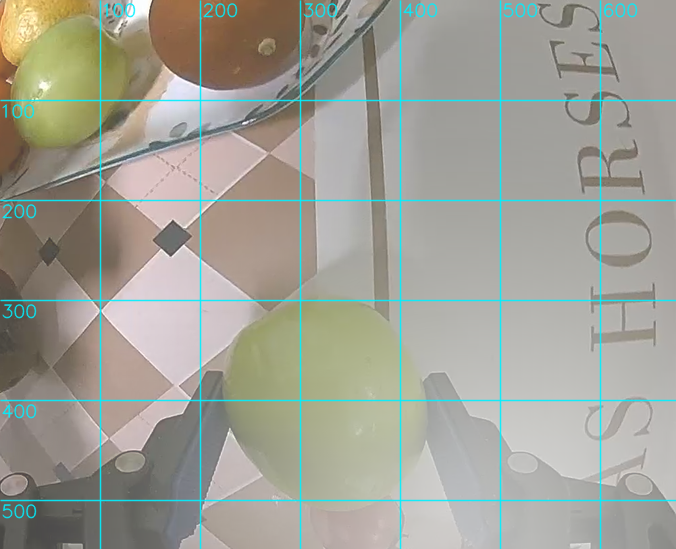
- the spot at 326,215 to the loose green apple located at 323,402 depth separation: 0.058 m
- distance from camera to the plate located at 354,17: 0.125 m
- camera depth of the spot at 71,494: 0.061 m
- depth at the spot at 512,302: 0.128 m
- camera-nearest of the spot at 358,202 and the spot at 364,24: the spot at 364,24
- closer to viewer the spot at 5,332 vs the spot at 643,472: the spot at 643,472
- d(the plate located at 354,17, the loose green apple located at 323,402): 0.123 m
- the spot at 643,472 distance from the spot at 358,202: 0.149 m
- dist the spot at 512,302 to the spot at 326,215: 0.070 m
